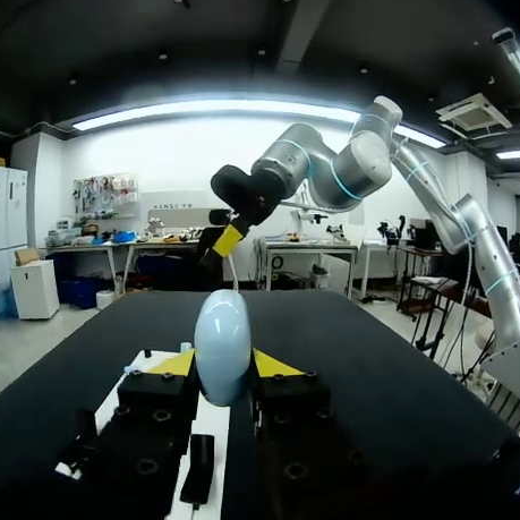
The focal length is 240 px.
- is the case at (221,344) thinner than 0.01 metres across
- no
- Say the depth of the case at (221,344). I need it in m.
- Roughly 0.091 metres from the viewpoint.
